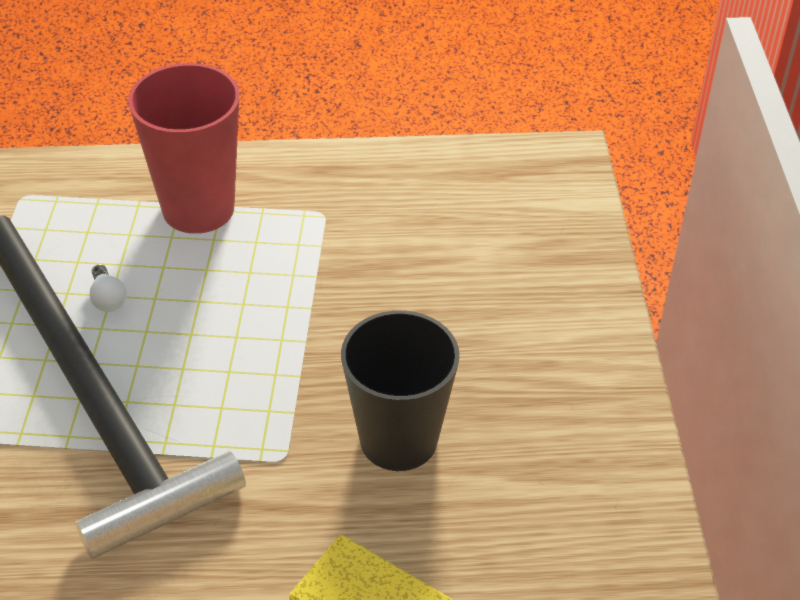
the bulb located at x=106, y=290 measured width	1.1 in
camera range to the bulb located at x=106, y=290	40.5 in
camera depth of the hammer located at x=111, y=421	37.2 in
